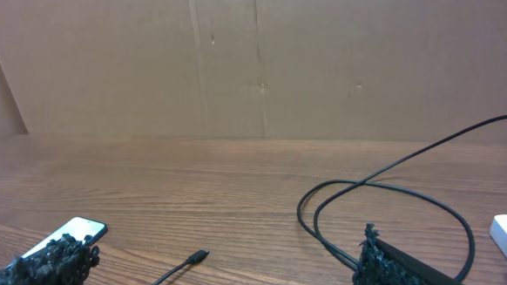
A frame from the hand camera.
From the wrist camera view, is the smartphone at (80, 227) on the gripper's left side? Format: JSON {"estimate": true}
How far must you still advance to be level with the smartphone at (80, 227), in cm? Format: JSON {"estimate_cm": 26.6}
